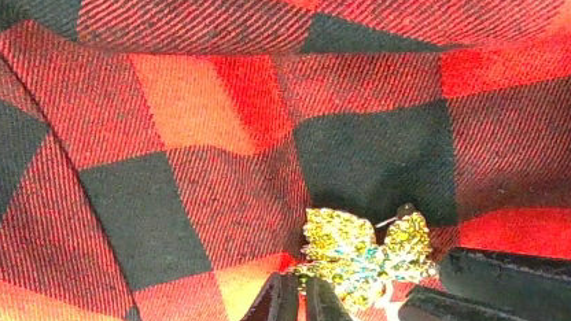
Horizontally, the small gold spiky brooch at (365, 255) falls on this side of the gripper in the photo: right
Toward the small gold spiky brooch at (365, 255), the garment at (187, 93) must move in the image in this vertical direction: down.
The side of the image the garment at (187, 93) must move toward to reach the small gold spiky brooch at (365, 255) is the right.
